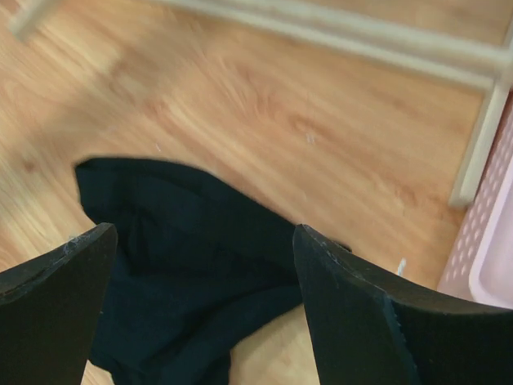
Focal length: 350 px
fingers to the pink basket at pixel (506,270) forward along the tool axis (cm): 5.5
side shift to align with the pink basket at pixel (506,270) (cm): right: 24.8
